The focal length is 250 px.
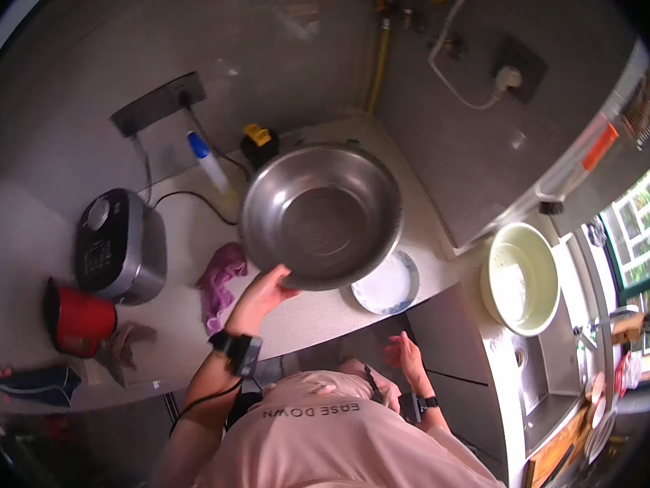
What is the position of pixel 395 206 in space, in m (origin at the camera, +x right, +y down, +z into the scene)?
(0.137, -0.071, 0.468)

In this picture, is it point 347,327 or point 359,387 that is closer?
point 359,387

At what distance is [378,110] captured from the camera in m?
0.67

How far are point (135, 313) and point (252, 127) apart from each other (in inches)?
24.43

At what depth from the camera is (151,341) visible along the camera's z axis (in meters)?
0.55

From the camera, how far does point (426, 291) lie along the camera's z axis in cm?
61.7

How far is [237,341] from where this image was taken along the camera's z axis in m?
0.34

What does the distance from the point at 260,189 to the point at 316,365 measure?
102.4 centimetres

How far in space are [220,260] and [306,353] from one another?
79.5cm

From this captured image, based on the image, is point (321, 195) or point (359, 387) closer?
point (359, 387)

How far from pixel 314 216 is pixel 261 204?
0.13 m

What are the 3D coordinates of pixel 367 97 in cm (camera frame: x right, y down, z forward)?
(13.5, -44.4, 66.0)

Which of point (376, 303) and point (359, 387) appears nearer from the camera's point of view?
point (359, 387)

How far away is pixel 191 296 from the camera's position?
2.034 feet

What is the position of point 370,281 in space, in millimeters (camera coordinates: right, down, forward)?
(115, 94, 622)

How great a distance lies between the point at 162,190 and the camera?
2.213ft

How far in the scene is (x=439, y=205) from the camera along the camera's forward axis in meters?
0.65

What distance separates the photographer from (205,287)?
1.991ft

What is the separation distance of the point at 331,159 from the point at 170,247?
532 mm

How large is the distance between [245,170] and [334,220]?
351 millimetres

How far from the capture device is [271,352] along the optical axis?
0.57m
